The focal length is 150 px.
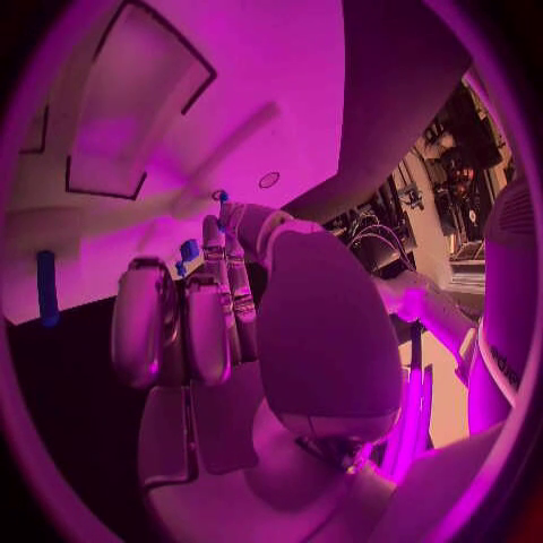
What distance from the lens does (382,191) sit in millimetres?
437

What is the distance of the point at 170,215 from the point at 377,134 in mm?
245

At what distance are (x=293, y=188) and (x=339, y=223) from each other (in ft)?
5.052

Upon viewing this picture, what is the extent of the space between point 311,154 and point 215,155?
9.7cm

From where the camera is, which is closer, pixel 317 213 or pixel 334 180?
pixel 334 180

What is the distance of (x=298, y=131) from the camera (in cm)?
9.9

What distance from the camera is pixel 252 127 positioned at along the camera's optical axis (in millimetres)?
80

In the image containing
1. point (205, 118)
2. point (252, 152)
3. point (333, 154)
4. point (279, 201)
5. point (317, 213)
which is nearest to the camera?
point (205, 118)

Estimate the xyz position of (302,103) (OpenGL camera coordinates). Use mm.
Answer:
(23, 87, -76)

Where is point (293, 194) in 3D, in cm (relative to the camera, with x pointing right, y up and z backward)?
(3.7, 8.7, -20.5)

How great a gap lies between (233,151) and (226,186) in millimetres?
33

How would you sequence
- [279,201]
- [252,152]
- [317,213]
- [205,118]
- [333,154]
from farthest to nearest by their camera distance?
[317,213]
[279,201]
[333,154]
[252,152]
[205,118]

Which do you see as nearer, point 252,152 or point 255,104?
point 255,104

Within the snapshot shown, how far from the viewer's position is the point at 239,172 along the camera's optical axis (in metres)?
0.114

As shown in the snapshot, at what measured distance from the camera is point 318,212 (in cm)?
38.0

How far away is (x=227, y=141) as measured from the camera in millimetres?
83

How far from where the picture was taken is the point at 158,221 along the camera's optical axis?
11.4cm

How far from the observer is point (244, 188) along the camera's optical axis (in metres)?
0.136

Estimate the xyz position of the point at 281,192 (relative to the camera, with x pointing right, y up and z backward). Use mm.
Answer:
(17, 78, -182)

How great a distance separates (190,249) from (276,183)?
11.7 cm

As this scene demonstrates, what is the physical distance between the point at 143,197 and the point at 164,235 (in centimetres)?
6.1

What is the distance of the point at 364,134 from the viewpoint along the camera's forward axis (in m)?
0.129

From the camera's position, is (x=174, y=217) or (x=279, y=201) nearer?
(x=174, y=217)
